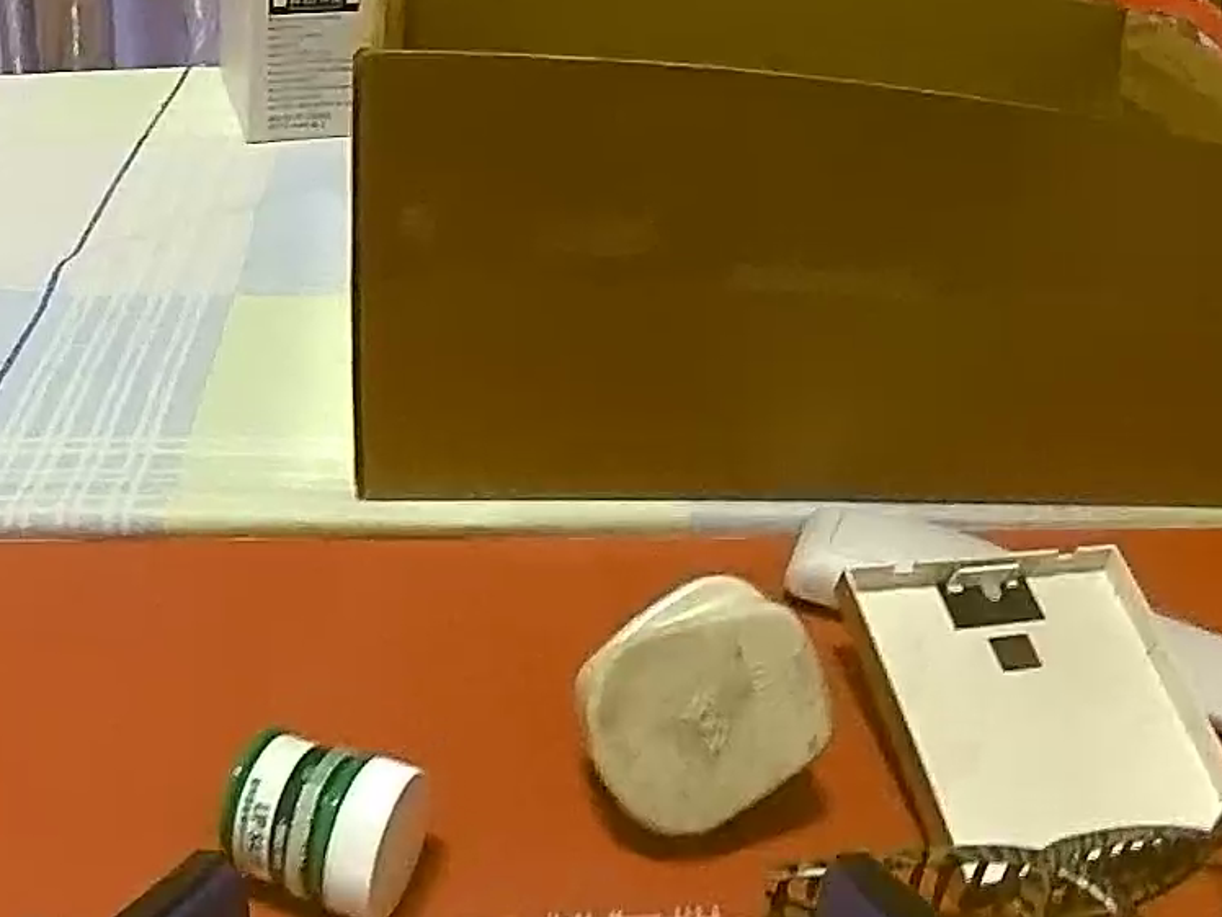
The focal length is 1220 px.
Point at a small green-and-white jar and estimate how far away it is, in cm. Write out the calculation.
Location: (325, 823)
Edges: (226, 791), (420, 856)
Size in pixels = √((420 − 226)² + (856 − 791)²) = 205 px
True size ≈ 3.8 cm
Distance = focal length × true size / size in pixels = 1220 × 3.8 / 205 = 22.6 cm
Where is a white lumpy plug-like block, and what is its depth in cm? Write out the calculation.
Location: (701, 716)
Edges: (595, 778), (809, 635)
Size in pixels = √((809 − 595)² + (778 − 635)²) = 257 px
True size ≈ 5.2 cm
Distance = focal length × true size / size in pixels = 1220 × 5.2 / 257 = 24.7 cm
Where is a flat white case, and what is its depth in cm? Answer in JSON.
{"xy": [1041, 708], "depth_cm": 27.7}
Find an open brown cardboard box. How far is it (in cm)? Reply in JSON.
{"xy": [865, 257], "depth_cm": 30.1}
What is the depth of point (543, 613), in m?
0.309
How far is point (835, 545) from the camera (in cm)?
31.8
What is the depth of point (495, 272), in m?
0.296
